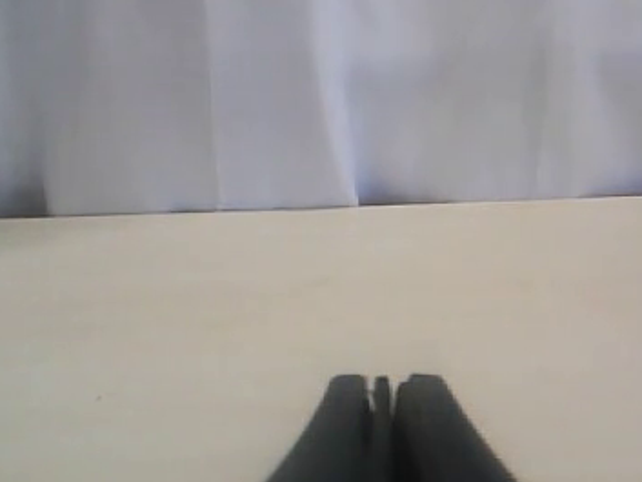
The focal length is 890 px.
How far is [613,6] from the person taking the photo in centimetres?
63.7

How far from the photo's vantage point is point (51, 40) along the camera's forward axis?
66.1 cm

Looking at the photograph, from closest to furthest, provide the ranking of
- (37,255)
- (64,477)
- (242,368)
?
(64,477) → (242,368) → (37,255)

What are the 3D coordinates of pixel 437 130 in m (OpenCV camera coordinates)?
(0.089, -0.085, 0.683)

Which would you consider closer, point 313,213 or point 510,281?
point 510,281

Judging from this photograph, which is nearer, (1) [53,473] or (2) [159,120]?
(1) [53,473]

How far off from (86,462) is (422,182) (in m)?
0.352

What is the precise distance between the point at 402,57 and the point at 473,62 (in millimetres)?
53

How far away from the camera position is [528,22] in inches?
25.33

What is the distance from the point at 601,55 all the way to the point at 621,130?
6.4 cm

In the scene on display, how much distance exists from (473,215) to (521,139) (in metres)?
0.070

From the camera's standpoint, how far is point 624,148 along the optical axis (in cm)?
68.7

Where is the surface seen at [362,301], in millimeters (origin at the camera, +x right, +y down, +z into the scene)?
(27, 39, 578)

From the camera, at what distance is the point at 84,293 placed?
611 millimetres

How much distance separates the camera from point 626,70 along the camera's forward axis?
66.0cm

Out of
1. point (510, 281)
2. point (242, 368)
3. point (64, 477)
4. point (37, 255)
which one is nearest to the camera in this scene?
point (64, 477)

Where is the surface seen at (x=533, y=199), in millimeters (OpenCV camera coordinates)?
(170, -34, 706)

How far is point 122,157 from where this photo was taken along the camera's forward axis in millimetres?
701

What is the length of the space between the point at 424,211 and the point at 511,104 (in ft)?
0.347

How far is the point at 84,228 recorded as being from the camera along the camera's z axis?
70.3 cm

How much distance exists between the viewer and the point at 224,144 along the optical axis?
27.16 inches

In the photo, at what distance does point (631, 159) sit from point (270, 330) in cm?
33.2

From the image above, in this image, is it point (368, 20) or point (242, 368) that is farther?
point (368, 20)
